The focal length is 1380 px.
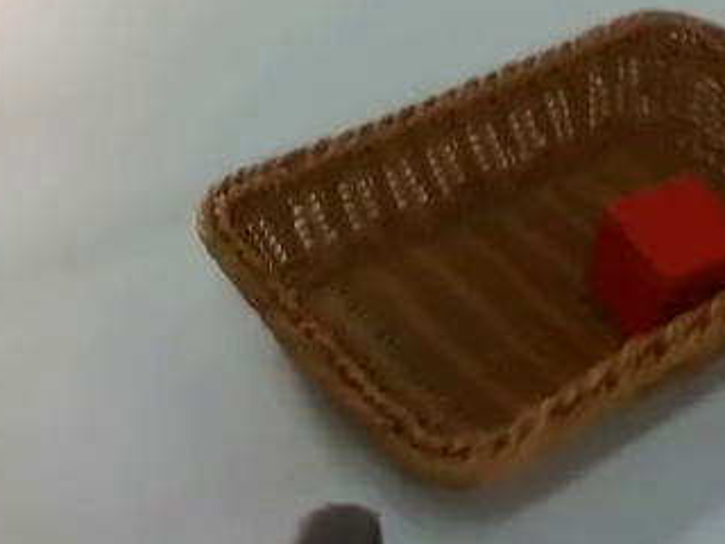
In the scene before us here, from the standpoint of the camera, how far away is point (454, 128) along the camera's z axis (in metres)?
0.650

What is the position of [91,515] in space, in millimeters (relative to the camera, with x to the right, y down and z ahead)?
(-106, 95, 548)

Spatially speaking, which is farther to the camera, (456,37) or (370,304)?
(456,37)

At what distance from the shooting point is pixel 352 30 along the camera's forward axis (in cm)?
80.6

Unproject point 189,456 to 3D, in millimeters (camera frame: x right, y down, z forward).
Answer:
(-71, 75, 569)

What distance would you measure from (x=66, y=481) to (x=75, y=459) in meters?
0.011

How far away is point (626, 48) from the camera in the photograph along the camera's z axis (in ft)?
2.277

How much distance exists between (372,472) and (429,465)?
71 millimetres

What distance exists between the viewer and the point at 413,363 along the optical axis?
0.595 m

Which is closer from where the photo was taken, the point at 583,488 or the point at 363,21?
the point at 583,488

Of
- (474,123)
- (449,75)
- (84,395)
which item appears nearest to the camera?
(84,395)

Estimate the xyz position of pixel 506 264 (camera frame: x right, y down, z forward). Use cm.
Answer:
(6.7, -0.4, 64.1)

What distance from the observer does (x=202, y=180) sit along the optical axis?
2.306 ft

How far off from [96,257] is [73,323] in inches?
1.76

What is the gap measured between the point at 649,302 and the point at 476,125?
136 millimetres

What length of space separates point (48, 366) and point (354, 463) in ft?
0.475

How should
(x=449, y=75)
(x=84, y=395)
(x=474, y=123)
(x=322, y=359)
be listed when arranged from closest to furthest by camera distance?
(x=322, y=359) < (x=84, y=395) < (x=474, y=123) < (x=449, y=75)

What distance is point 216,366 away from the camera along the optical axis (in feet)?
1.989

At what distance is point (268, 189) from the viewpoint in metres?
0.605

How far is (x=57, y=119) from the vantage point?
74.2 centimetres

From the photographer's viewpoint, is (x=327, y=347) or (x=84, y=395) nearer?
(x=327, y=347)

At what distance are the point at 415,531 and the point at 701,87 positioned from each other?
28.8 cm

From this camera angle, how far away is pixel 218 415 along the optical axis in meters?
0.586
